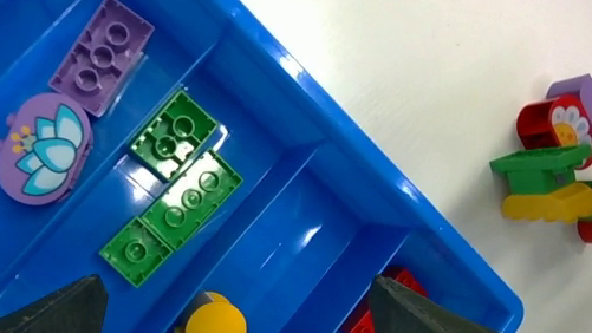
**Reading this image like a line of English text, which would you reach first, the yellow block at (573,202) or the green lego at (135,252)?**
the green lego

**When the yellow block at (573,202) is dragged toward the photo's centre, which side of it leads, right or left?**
left

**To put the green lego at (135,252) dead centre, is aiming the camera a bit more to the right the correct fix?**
no

